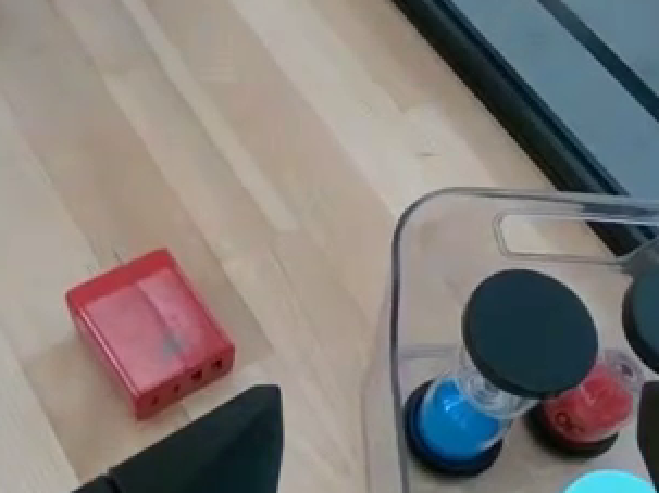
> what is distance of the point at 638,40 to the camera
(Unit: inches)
74.1 inches
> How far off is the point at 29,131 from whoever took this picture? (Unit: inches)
14.5 inches
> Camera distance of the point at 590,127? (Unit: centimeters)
167.0 centimeters
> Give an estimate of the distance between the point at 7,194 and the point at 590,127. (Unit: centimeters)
155.7 centimeters
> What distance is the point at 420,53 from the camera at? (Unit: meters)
0.447 meters
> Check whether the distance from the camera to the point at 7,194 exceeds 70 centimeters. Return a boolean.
False
